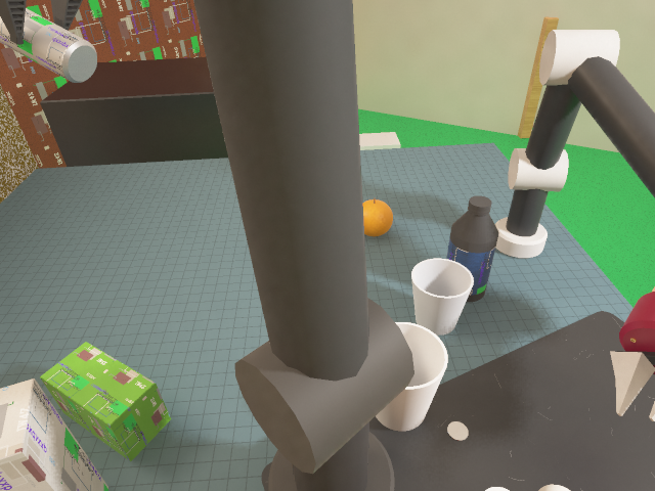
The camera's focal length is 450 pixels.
[INFO] true distance the coin at x=457, y=431 to the box at x=107, y=399: 38.9 cm
[INFO] lens-to-cup at x=443, y=284 distance: 65.4 cm
[INFO] the point at x=351, y=445 observed depth: 35.9 cm
[INFO] the box at x=107, y=399 depth (from camera): 48.4 cm
[INFO] far object the coin at x=457, y=431 vs the point at x=318, y=179: The coin at x=457, y=431
[INFO] the point at x=454, y=431 depth: 51.3 cm
